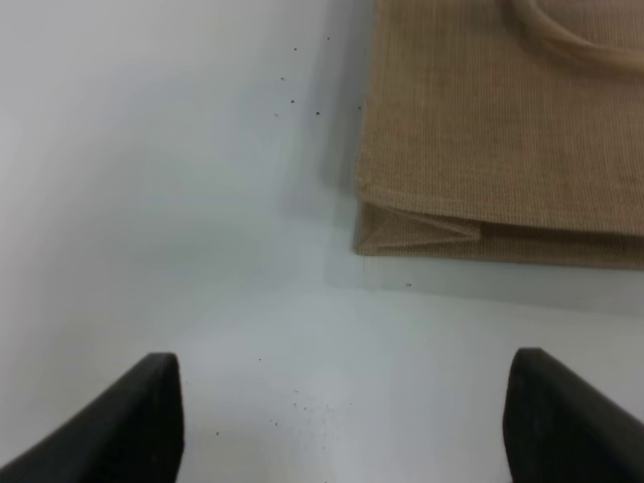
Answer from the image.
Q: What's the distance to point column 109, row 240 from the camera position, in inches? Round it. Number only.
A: 16
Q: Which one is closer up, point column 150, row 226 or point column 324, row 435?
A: point column 324, row 435
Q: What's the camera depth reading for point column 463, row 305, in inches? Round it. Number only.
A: 15
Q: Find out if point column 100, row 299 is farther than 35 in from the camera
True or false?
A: false
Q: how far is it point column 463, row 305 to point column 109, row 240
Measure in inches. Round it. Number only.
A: 9
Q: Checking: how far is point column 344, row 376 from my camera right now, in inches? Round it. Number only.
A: 14
